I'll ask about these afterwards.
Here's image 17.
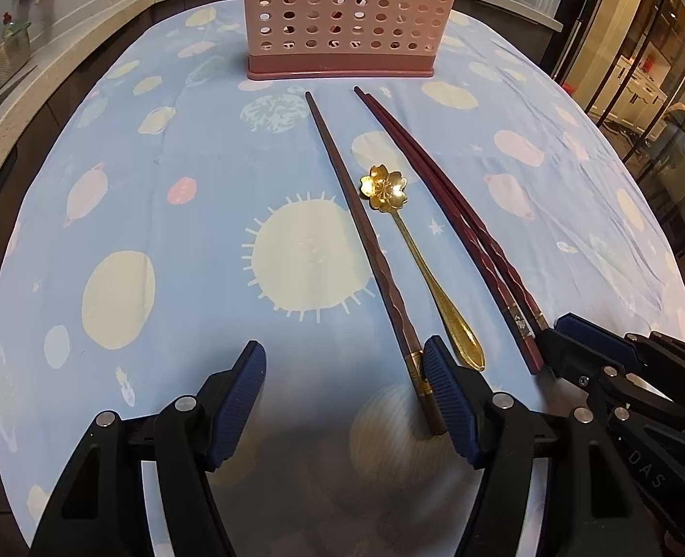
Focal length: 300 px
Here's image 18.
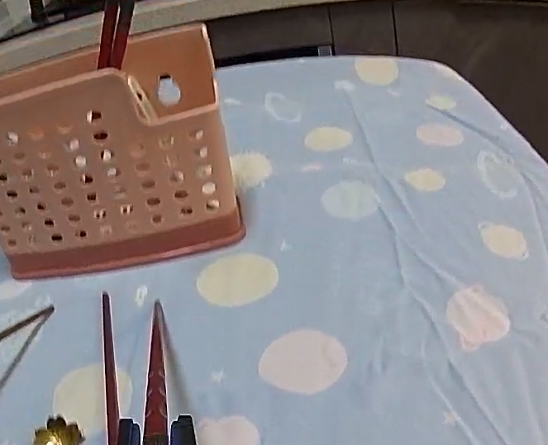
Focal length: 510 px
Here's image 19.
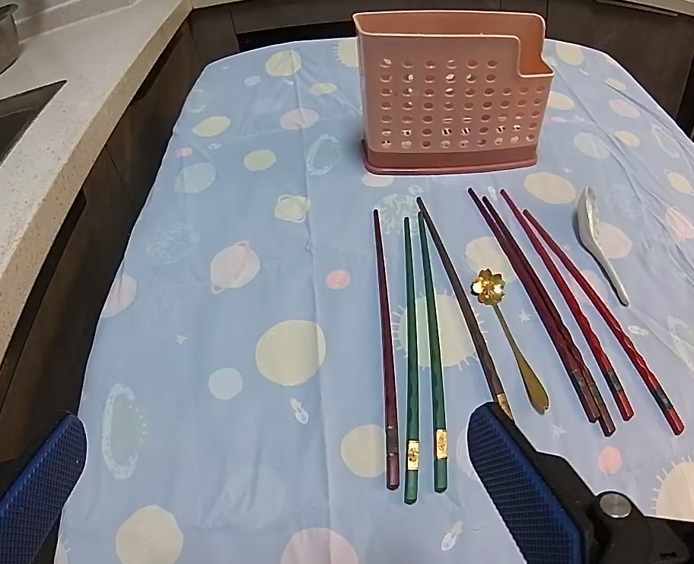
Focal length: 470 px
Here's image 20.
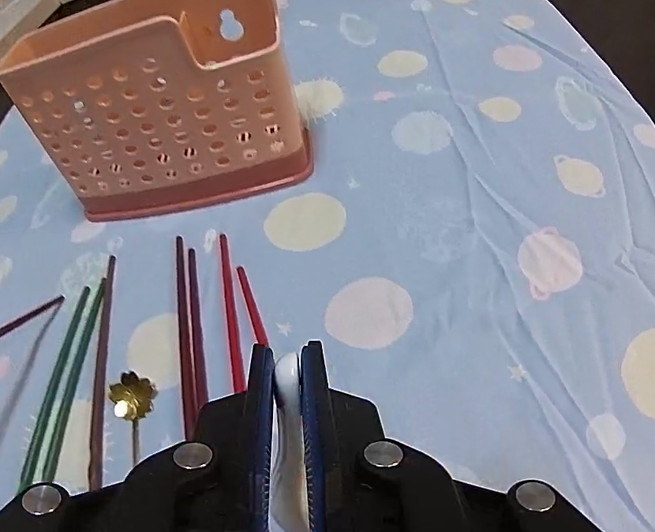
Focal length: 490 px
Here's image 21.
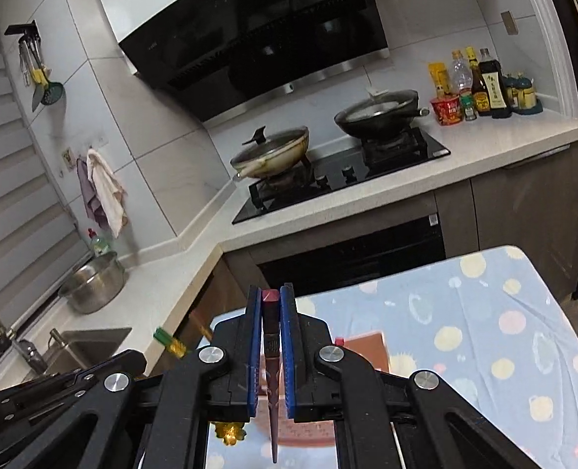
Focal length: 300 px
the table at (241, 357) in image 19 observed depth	33 centimetres
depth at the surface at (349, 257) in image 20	29 centimetres
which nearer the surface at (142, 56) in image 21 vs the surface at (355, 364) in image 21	the surface at (355, 364) in image 21
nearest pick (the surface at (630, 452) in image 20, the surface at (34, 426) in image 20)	the surface at (630, 452) in image 20
